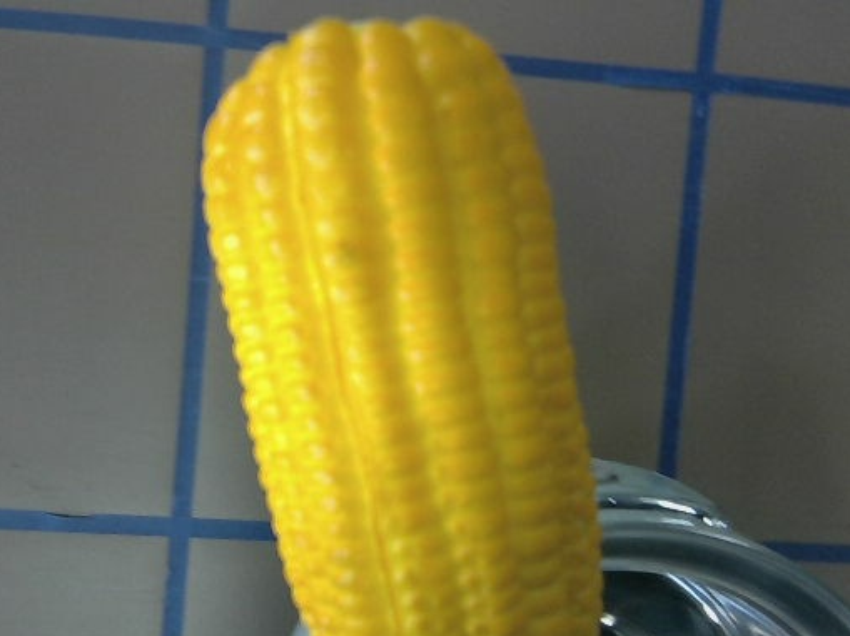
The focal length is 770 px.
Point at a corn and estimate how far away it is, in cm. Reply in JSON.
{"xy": [379, 207], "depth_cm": 9.4}
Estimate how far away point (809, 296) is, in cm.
39.7
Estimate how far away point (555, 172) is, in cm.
38.5
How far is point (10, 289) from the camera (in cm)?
36.5
